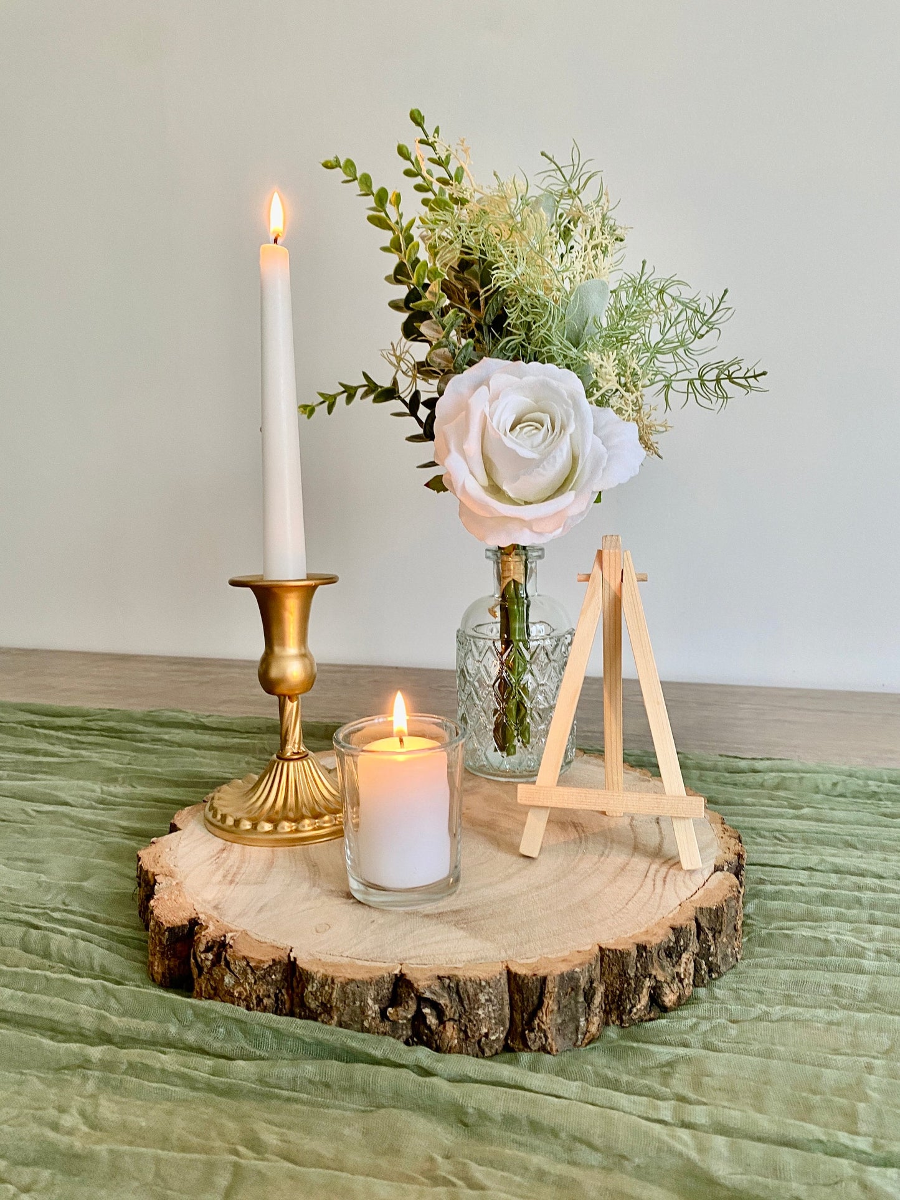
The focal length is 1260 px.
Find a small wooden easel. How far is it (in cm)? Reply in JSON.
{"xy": [612, 797], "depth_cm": 57.4}
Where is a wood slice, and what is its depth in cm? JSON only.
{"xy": [464, 942], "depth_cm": 50.2}
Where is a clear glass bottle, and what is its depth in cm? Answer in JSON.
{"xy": [511, 669], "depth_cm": 67.4}
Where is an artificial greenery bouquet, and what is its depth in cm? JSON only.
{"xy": [530, 353], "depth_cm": 61.6}
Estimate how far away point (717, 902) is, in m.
0.525
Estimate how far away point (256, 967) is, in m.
0.496
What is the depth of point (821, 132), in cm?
86.3
